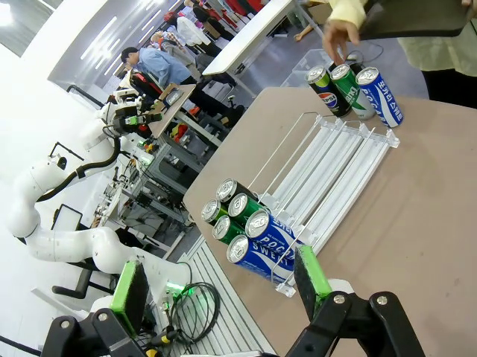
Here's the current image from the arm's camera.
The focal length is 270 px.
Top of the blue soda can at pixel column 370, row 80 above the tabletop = 12.7 cm
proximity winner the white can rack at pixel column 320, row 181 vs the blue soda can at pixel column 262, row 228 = the blue soda can
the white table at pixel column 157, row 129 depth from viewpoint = 240.6 cm
